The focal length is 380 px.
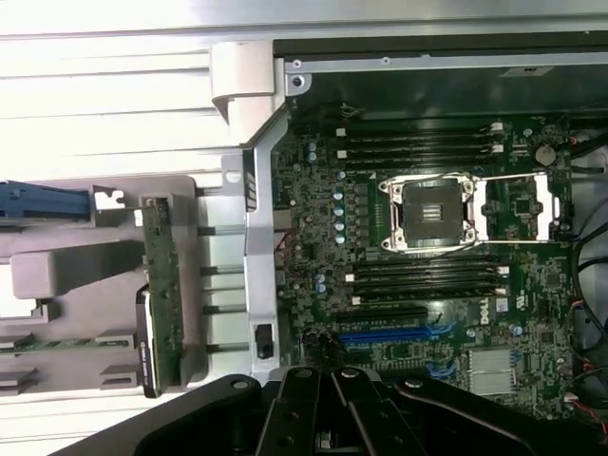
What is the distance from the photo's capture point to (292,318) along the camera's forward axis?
0.362m

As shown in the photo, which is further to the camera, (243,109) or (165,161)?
(165,161)

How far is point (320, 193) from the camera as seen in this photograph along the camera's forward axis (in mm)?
358

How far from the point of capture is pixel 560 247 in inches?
14.48

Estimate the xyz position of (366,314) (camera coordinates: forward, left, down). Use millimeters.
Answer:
(360, -61, 79)

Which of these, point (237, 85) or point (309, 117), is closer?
point (237, 85)

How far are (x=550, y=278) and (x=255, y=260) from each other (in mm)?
317

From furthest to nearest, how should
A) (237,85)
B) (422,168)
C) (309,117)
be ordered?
(422,168) → (309,117) → (237,85)

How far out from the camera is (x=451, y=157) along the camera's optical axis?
0.358 meters

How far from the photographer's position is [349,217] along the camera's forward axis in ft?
1.178

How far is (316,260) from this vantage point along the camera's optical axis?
0.360 m

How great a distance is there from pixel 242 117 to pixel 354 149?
16.5 cm

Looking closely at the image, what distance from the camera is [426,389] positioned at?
0.100 meters

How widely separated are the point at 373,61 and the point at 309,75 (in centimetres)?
3.7

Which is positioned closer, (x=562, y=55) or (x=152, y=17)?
(x=562, y=55)

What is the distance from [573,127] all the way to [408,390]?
1.293 ft

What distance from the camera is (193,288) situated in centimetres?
37.3

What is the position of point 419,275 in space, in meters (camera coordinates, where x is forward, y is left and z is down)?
(0.361, -0.112, 0.041)

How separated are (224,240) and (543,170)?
323 millimetres

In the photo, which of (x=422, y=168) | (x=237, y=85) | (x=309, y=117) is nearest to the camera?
(x=237, y=85)

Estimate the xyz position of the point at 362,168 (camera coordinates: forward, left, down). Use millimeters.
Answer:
(357, -56, -61)

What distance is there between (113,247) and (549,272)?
16.35 inches

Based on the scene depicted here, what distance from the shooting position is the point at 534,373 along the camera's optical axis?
1.218ft
